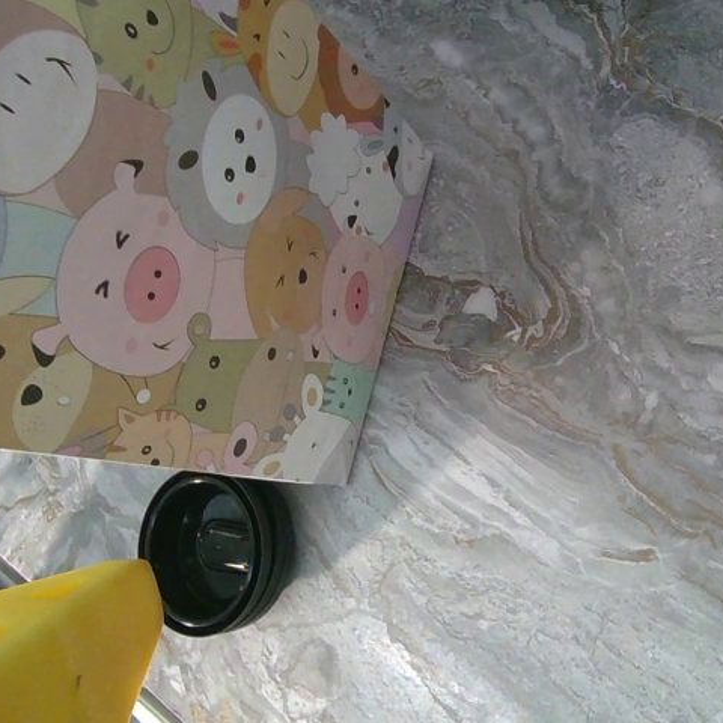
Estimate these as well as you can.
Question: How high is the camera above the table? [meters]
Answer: The camera is at 0.287m.

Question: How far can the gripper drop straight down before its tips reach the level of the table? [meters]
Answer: The tips are 0.197m up.

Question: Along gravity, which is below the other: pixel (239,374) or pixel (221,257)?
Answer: It's pixel (239,374).

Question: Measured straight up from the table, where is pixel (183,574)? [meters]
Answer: Its height is 0.026m.

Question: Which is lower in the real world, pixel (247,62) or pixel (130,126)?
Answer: Pixel (247,62) is lower.

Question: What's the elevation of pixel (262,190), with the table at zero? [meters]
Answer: It's 0.128m up.

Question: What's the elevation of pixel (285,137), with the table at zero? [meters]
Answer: Its height is 0.125m.

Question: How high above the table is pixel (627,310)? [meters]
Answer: Its height is 0.000m.

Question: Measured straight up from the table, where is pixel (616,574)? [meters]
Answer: Its height is 0.000m.

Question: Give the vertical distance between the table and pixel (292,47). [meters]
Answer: Its height is 0.135m.

